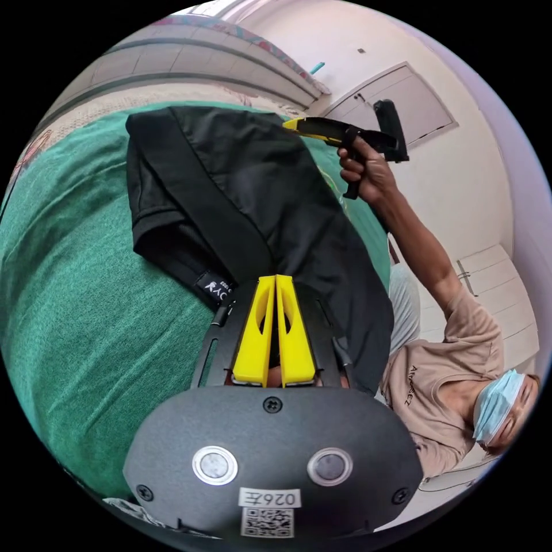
Between the spot at pixel <305, 238> and the spot at pixel <194, 225>, how far is it? Report lengths in centimetres. Answer in a sentence. -> They're about 19.4 cm apart.
How far does the spot at pixel <194, 225> lie from the point of view of this shot? Report lengths in centimetres. Answer in a sentence. -> The camera is 17.2 cm from the spot at pixel <194, 225>.
distance camera the spot at pixel <305, 238>
Report lengths in centimetres. Answer in a sentence. -> It's roughly 29.3 cm from the lens.
Which one's further back, the spot at pixel <157, 265> or the spot at pixel <199, 148>? Tell me briefly. -> Looks like the spot at pixel <199, 148>.
Let me know the depth of the spot at pixel <298, 181>. Report lengths in centimetres. Tell me briefly. -> Maybe 33.5 cm.
In the actual world, the spot at pixel <235, 161> is how far from the spot at pixel <298, 181>? Report lengths in centimetres. Tell me briefly. -> Roughly 15.5 cm.
